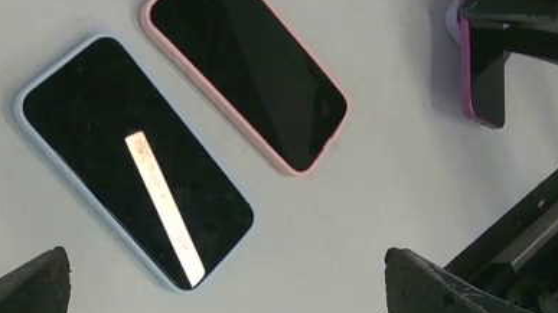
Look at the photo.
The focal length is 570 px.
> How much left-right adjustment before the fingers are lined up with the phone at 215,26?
left: 0.7 centimeters
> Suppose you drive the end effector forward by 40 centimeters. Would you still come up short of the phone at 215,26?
no
